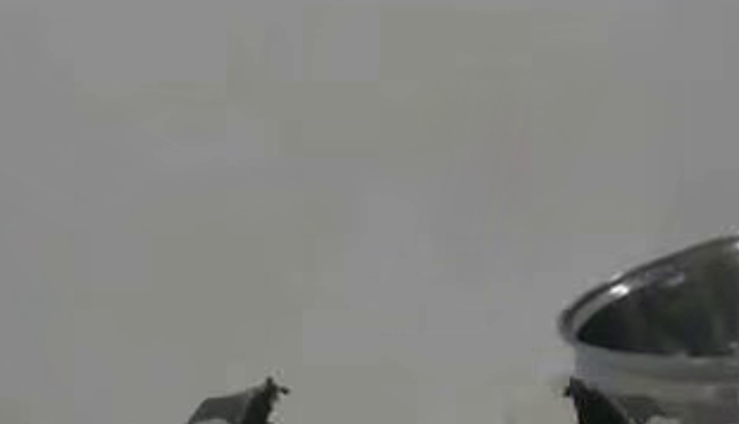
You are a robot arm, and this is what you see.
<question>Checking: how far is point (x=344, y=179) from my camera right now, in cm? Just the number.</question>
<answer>66.2</answer>
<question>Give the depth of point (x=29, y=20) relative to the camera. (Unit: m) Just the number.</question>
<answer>0.636</answer>
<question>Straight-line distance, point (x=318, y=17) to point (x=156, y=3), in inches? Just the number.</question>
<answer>5.2</answer>
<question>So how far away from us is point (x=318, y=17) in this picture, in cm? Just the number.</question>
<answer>65.0</answer>
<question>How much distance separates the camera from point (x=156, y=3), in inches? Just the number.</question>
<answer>25.2</answer>
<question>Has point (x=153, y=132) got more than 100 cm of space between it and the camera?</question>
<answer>no</answer>
